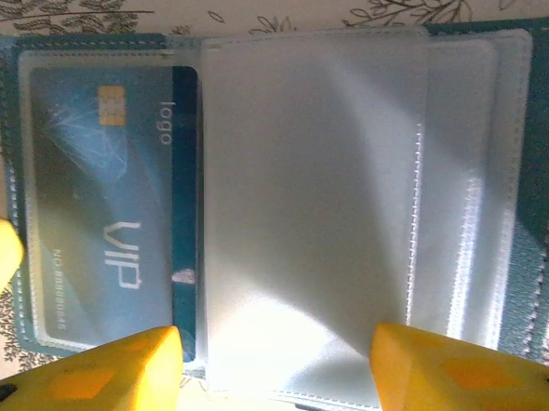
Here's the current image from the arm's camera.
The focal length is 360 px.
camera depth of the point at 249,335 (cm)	10.1
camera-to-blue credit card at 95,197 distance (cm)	10.8
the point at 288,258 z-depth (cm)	9.6
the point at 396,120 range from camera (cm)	8.5
